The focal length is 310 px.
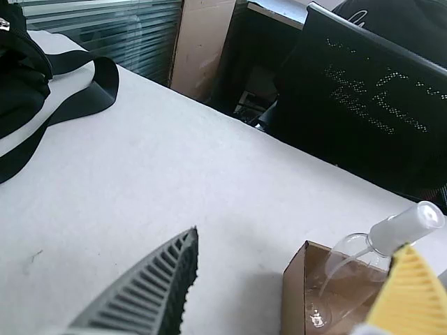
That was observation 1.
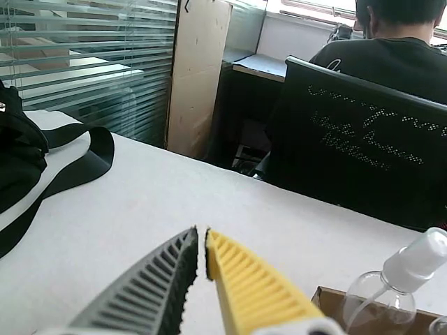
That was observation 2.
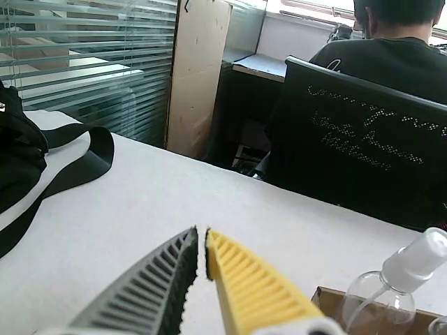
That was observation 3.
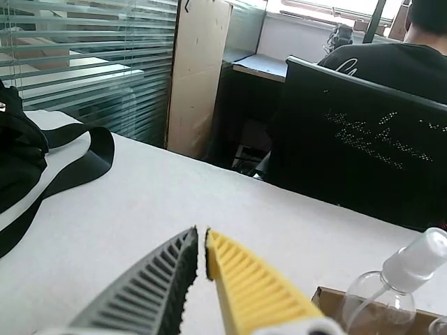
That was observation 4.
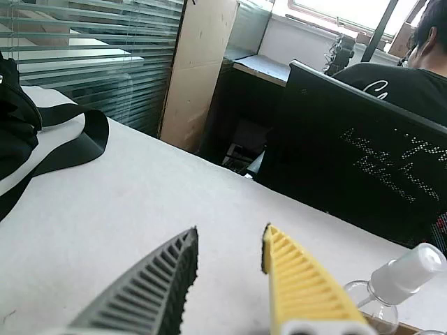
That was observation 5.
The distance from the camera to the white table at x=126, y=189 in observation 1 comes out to 35.2 centimeters.
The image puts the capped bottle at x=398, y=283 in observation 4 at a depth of 19.9 centimeters.
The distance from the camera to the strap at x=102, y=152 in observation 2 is 51.9 centimeters.
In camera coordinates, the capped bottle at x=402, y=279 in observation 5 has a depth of 19.1 centimeters.
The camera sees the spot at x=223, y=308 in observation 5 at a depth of 30.6 centimeters.
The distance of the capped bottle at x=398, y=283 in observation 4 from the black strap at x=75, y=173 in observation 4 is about 40.4 centimeters.
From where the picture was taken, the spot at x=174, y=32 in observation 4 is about 112.7 centimeters away.
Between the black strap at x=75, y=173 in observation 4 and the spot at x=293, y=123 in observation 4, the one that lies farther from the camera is the spot at x=293, y=123 in observation 4.
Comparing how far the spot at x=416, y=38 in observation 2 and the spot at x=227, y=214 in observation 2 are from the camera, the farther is the spot at x=416, y=38 in observation 2.
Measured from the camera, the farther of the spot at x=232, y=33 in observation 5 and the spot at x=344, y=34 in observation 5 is the spot at x=232, y=33 in observation 5.
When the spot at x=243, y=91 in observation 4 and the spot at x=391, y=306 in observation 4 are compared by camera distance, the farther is the spot at x=243, y=91 in observation 4.
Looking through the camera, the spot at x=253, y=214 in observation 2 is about 45.3 centimeters away.
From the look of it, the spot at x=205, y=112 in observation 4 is 161.9 centimeters from the camera.
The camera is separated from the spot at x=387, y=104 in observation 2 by 49.8 centimeters.
